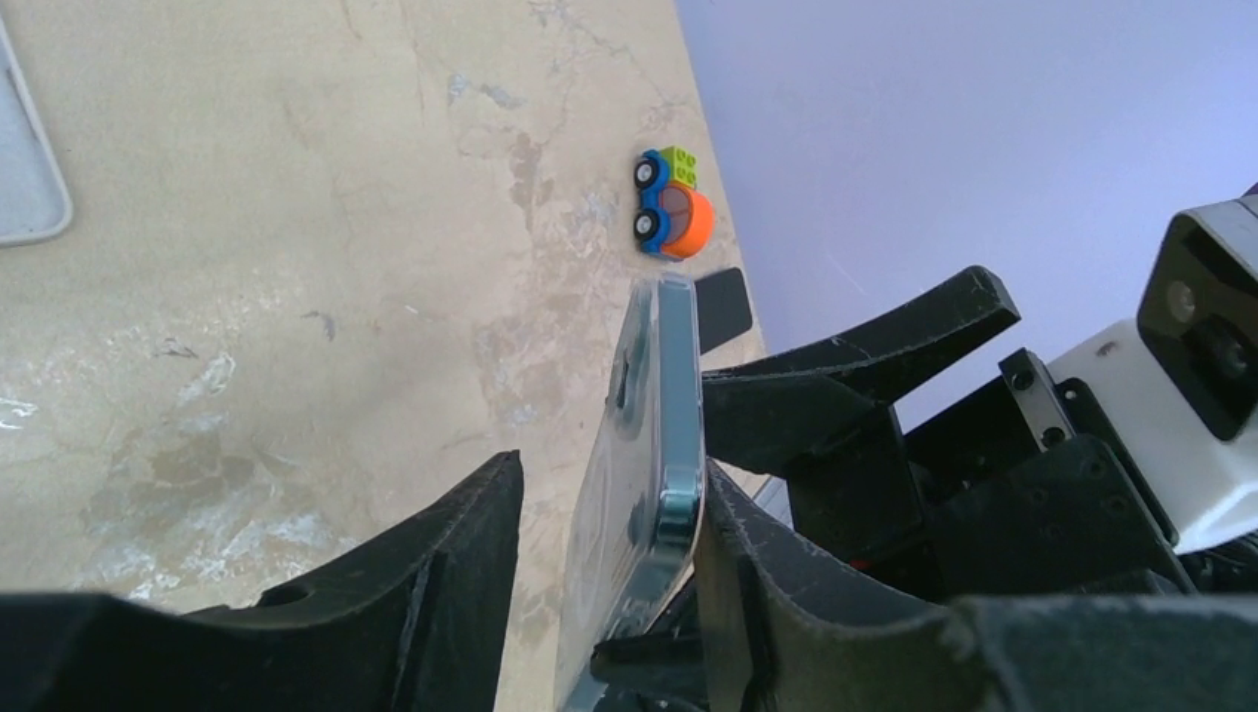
[INFO] the toy car aperture needed: 65 mm
[INFO] true length of the toy car: 101 mm
